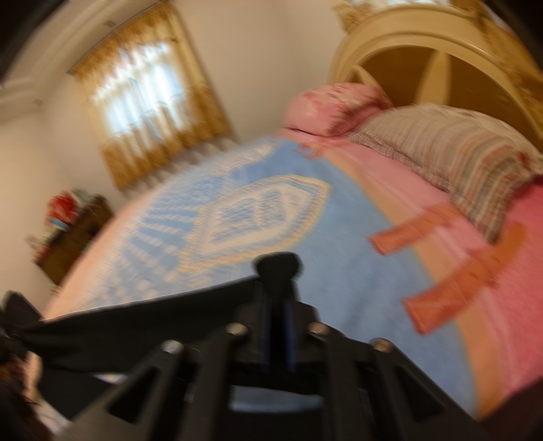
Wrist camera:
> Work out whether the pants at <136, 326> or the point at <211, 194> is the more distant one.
The point at <211, 194>
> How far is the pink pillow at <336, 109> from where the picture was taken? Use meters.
0.73 m
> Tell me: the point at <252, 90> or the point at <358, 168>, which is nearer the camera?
The point at <358, 168>
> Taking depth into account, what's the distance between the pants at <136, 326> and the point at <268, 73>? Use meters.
2.25 m
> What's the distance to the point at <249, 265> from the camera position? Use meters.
0.34 m
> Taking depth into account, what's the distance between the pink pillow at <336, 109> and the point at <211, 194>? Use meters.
0.61 m
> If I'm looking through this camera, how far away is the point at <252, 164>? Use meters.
0.80 m
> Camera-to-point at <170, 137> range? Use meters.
1.82 m
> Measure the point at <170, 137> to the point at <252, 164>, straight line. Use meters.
1.59 m
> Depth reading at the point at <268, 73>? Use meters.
1.63 m
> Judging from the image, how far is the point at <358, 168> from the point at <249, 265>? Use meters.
0.35 m
